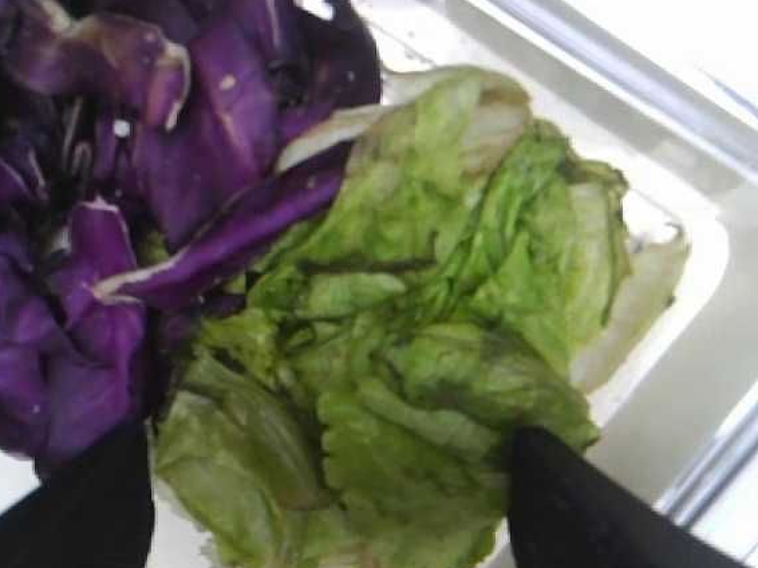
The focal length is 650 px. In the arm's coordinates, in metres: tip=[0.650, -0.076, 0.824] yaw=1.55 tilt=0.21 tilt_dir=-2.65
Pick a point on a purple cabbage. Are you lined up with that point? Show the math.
Purple cabbage: at (50, 197)
Going straight down, the gripper lands at: (333, 472)
Gap right in the image ≈ -0.058 m
Gap up in the image ≈ 0.049 m
Image right, in the arm's axes = (cos(yaw), sin(yaw)) = (cos(1.55), sin(1.55)) = (0.021, 1.000)
Image up, in the arm's axes = (-sin(yaw), cos(yaw)) = (-1.000, 0.021)
Move = gap right × image right + gap up × image up = -0.058 × (0.021, 1.000) + 0.049 × (-1.000, 0.021) = (-0.050, -0.057) m
New position = tip + move = (0.650, -0.076) + (-0.050, -0.057) = (0.600, -0.133) m
Distance to move = √((-0.050)² + (-0.057)²) = 0.076 m
Lined up (within 0.02 m)? 0.076 ≥ 0.02, so no
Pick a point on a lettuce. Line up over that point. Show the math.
Lettuce: at (435, 358)
Going straight down, the gripper lands at: (333, 472)
Gap right in the image ≈ 0.018 m
Gap up in the image ≈ 0.023 m
Image right, in the arm's axes = (cos(yaw), sin(yaw)) = (cos(1.55), sin(1.55)) = (0.021, 1.000)
Image up, in the arm's axes = (-sin(yaw), cos(yaw)) = (-1.000, 0.021)
Move = gap right × image right + gap up × image up = 0.018 × (0.021, 1.000) + 0.023 × (-1.000, 0.021) = (-0.023, 0.018) m
New position = tip + move = (0.650, -0.076) + (-0.023, 0.018) = (0.627, -0.058) m
Distance to move = √((-0.023)² + 0.018²) = 0.029 m
Lined up before the move (within 0.02 m)? 0.029 ≥ 0.02, so no
